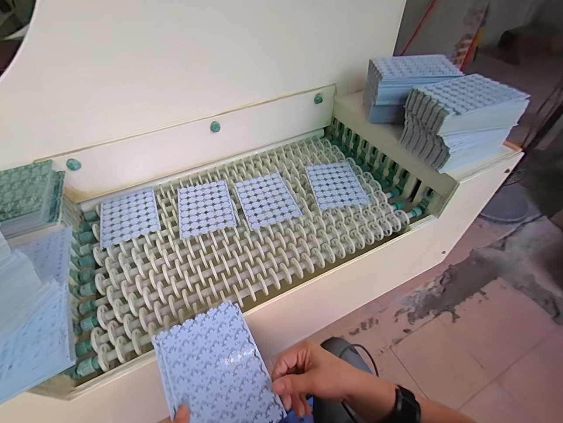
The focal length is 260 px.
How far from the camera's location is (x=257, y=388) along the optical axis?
341 millimetres

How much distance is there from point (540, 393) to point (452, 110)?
4.447 feet

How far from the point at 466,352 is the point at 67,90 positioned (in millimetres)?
1660

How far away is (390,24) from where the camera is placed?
2.264 ft

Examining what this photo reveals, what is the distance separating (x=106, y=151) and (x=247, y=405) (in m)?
0.565

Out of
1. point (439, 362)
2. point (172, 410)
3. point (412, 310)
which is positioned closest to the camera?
point (172, 410)

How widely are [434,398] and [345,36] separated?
55.78 inches

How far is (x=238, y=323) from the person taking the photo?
15.34 inches

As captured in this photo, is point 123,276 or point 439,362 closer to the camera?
point 123,276

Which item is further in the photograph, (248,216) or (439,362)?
(439,362)

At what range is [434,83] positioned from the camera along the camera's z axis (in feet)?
1.733

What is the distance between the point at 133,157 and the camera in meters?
0.624

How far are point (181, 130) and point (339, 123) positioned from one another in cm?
43.3

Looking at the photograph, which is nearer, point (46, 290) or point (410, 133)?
point (46, 290)

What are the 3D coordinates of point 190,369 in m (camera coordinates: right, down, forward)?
(-0.120, 0.207, 0.347)

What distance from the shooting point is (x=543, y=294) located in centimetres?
134.8

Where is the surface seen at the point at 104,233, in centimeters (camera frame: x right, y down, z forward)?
(-36.8, 4.6, 55.0)

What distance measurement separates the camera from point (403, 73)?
0.563 m

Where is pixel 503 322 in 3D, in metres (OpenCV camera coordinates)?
(1.061, 0.528, 1.263)

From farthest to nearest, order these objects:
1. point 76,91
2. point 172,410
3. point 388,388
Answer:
1. point 76,91
2. point 388,388
3. point 172,410

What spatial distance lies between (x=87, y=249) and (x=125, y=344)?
236 mm

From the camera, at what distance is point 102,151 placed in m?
0.576

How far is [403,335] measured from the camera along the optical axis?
4.161ft
